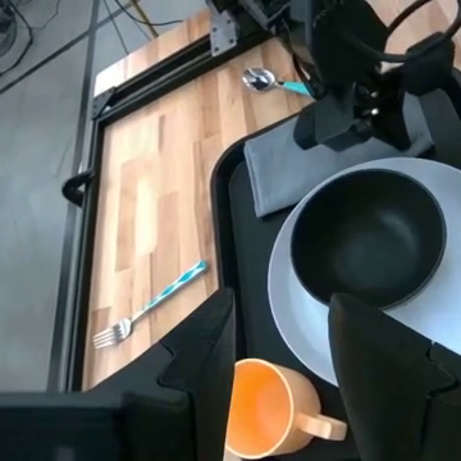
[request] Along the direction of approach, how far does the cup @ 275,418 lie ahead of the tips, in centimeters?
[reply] 24.5 cm
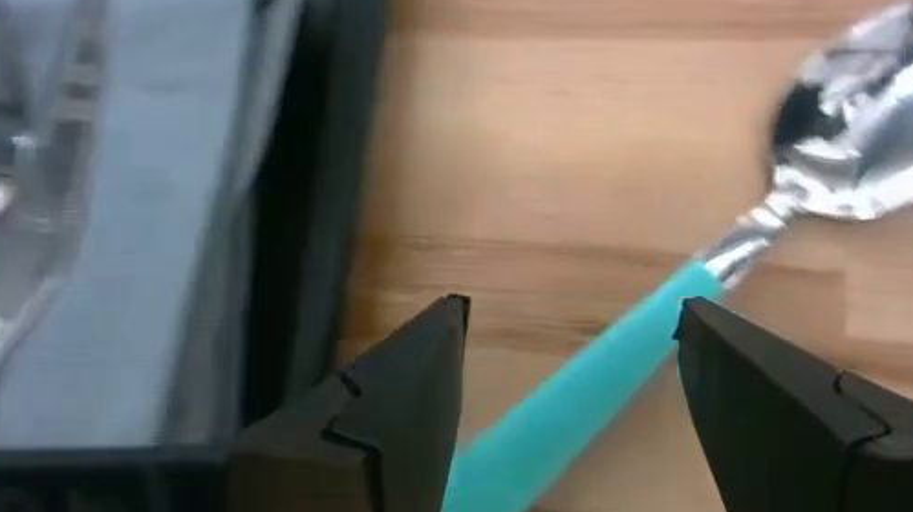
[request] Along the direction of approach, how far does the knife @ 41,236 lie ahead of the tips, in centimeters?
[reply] 3.8 cm
